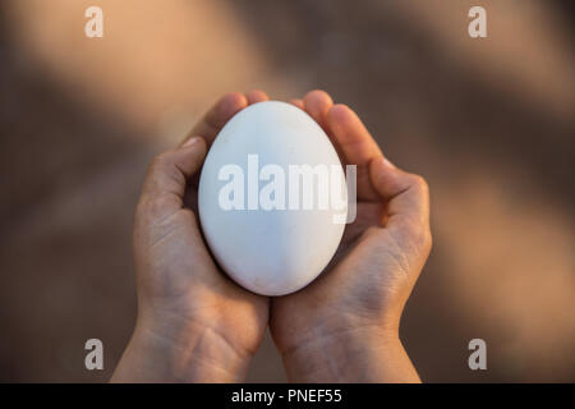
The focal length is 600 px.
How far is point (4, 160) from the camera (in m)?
0.381
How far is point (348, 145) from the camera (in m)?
0.309
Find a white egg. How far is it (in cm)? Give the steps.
Position in the image: (272, 198)
Endpoints: (270, 101), (275, 293)
Size in pixels = √((275 − 270)² + (293 − 101)²) = 192 px
Real size ≈ 8.4 cm
Depth = focal length × real size / size in pixels = 600 × 8.4 / 192 = 26.2 cm
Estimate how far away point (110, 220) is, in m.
0.380
